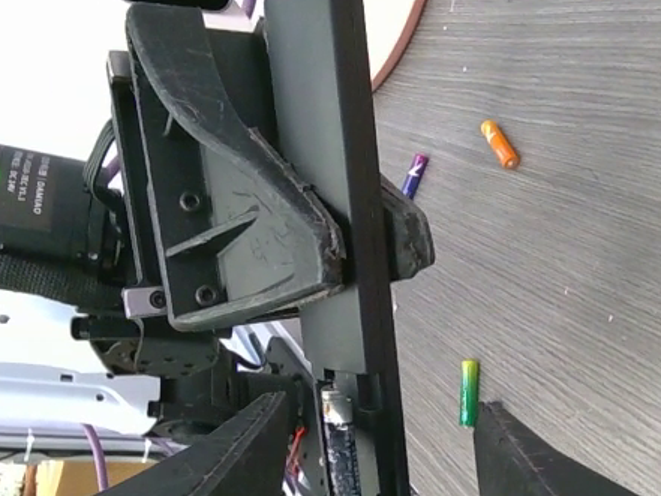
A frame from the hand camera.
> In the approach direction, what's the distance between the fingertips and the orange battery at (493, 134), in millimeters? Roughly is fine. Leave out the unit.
267
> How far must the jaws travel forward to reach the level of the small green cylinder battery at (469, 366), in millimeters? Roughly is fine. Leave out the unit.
146
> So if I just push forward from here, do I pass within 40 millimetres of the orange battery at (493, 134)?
no
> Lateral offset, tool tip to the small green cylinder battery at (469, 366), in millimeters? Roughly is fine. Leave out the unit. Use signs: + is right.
53
